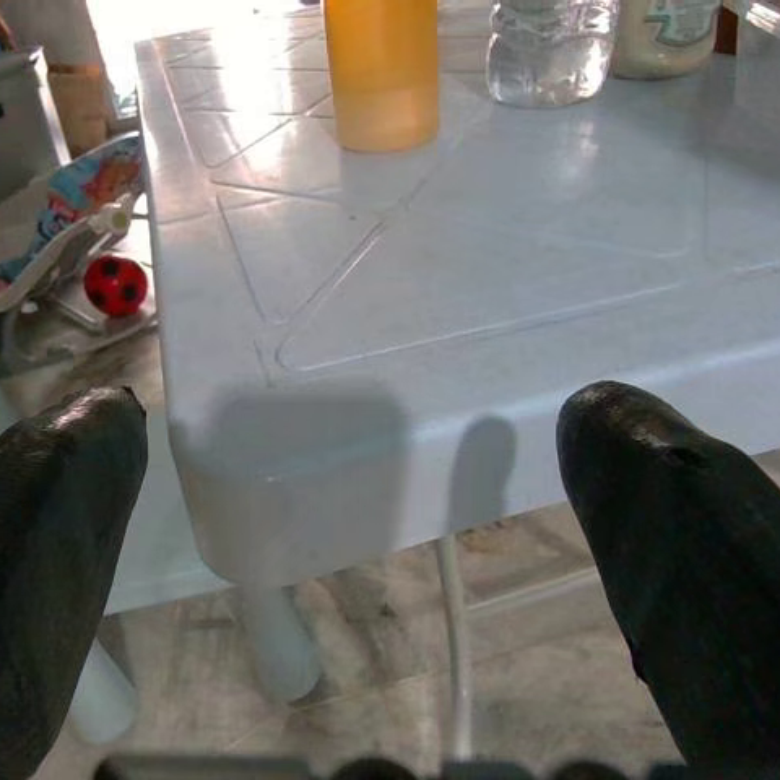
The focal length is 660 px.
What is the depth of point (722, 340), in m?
0.17
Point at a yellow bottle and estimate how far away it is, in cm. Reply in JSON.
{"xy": [381, 39], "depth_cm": 29.4}
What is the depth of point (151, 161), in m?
0.34
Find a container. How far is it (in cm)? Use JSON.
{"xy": [667, 36], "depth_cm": 35.7}
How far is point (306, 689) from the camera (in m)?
0.82
